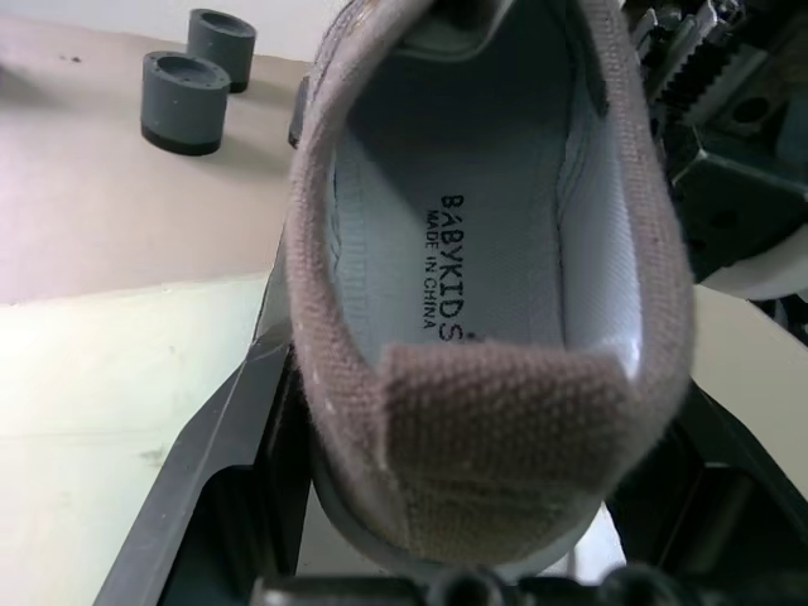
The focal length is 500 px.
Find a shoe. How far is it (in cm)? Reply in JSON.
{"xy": [493, 283], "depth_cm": 10.4}
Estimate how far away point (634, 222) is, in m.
0.06
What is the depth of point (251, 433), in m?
0.07
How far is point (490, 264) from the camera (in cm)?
10.5
